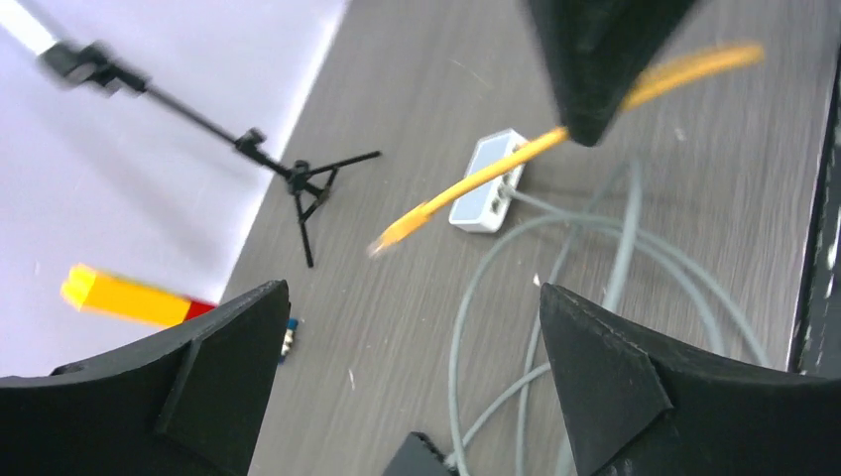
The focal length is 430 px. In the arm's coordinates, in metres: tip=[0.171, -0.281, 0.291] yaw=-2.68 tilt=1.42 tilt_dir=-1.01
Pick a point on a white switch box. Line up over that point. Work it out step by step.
White switch box: at (480, 208)
Spot straight below the gripper: (587, 402)
Gap right in the picture ≈ -0.060 m
Gap up in the picture ≈ 0.184 m
Picture right, in the arm's axes = (cos(yaw), sin(yaw)) = (cos(-2.68), sin(-2.68)) = (-0.895, -0.445)
Picture up, in the arm's axes = (-sin(yaw), cos(yaw)) = (0.445, -0.895)
Move = gap right × picture right + gap up × picture up = -0.060 × (-0.895, -0.445) + 0.184 × (0.445, -0.895) = (0.136, -0.138) m
Target = tip + move = (0.171, -0.281) + (0.136, -0.138) = (0.307, -0.419) m
Distance to move = √(0.136² + (-0.138)²) = 0.194 m
Already lined up (within 0.02 m)? 0.194 ≥ 0.02, so no
